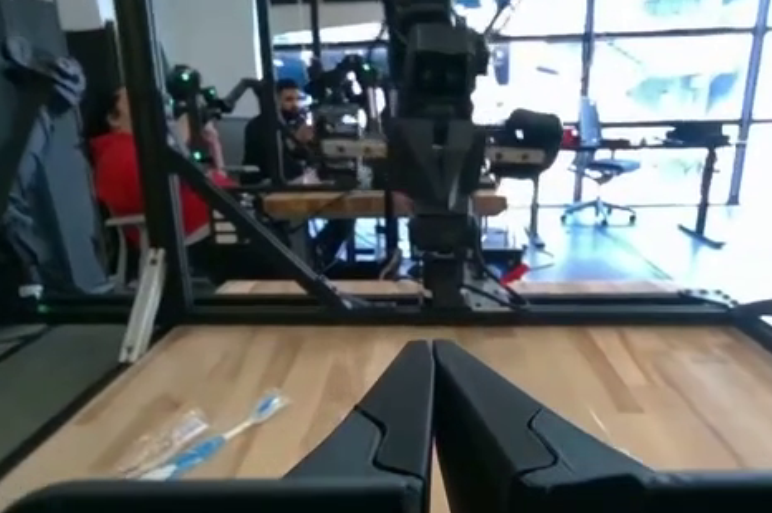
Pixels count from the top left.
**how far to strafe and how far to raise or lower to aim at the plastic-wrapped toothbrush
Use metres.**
left: 0.168 and down: 0.239

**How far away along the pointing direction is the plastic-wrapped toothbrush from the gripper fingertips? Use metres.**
0.271

